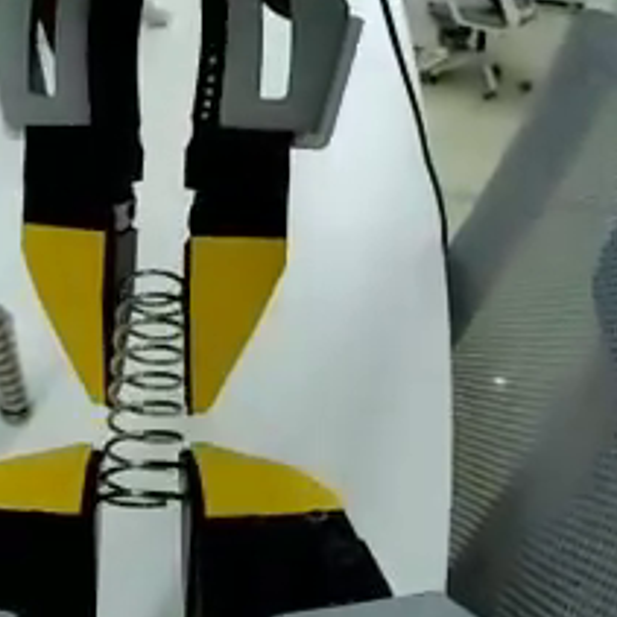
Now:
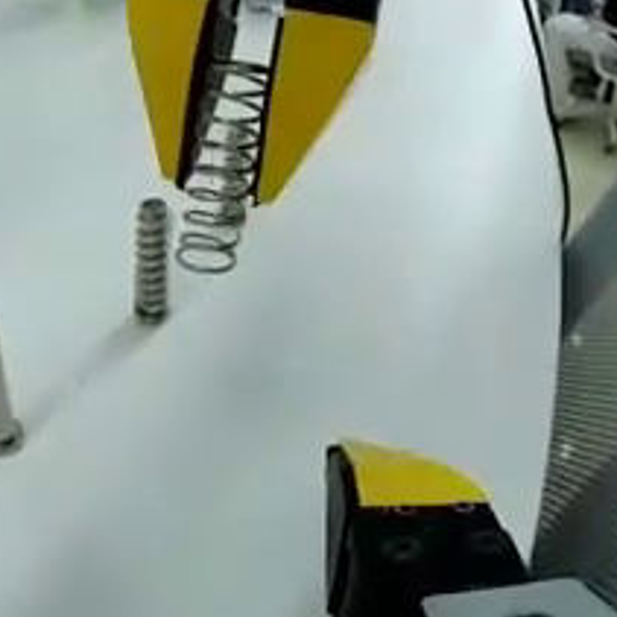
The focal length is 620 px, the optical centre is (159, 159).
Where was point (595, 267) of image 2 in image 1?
[479, 267]
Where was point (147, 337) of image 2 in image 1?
[16, 434]
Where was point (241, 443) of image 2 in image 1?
[132, 527]
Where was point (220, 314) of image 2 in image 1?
hidden
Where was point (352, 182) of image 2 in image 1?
hidden
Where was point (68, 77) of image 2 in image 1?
out of view
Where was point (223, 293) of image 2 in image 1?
hidden
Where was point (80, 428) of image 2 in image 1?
out of view
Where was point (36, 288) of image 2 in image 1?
out of view
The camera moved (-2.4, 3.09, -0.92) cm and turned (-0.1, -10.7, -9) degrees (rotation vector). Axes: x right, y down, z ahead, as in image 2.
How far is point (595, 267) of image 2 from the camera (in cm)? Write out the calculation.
Match in image 1: (479, 267)
Lens distortion: too large to triangulate
Depth ≈ 29.2 cm
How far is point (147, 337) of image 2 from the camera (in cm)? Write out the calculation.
Match in image 1: (16, 434)
Lens distortion: too large to triangulate
Depth ≈ 26.4 cm
